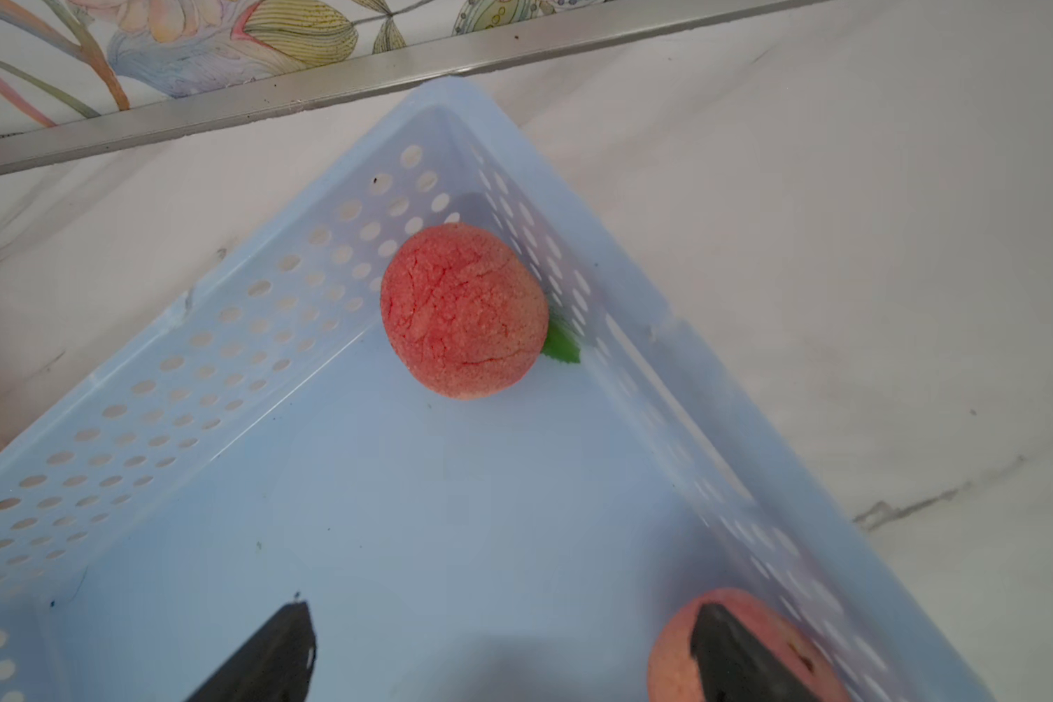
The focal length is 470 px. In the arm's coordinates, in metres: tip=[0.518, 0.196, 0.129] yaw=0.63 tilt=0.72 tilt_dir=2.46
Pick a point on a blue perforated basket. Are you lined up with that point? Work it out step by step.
Blue perforated basket: at (492, 538)
Spot straight below the gripper: (555, 558)
Error right in the image ≈ -0.026 m
Error up in the image ≈ 0.007 m
Image right, in the arm's axes = (cos(yaw), sin(yaw)) = (cos(0.63), sin(0.63)) = (0.808, 0.589)
Image up, in the arm's axes = (-sin(yaw), cos(yaw)) = (-0.589, 0.808)
Move = error right × image right + error up × image up = -0.026 × (0.808, 0.589) + 0.007 × (-0.589, 0.808) = (-0.025, -0.010) m
Goal = tip + move = (0.518, 0.196) + (-0.025, -0.010) = (0.493, 0.186) m
Length of the move = √((-0.025)² + (-0.010)²) = 0.027 m
Lined up (within 0.02 m)? 0.027 ≥ 0.02, so no
